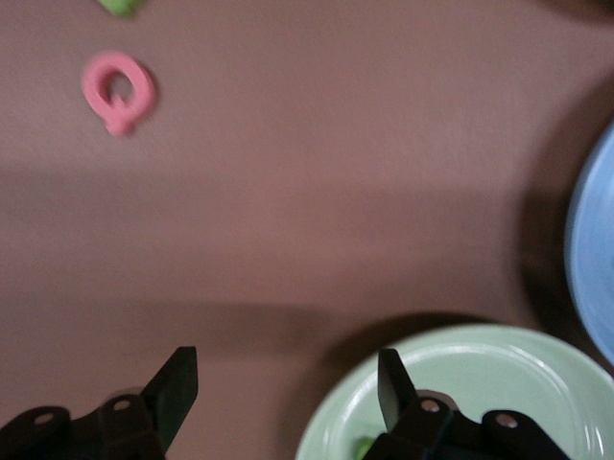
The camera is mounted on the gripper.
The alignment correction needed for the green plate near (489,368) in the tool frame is 117mm right and 23mm down.
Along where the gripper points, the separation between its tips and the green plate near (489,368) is 54mm.
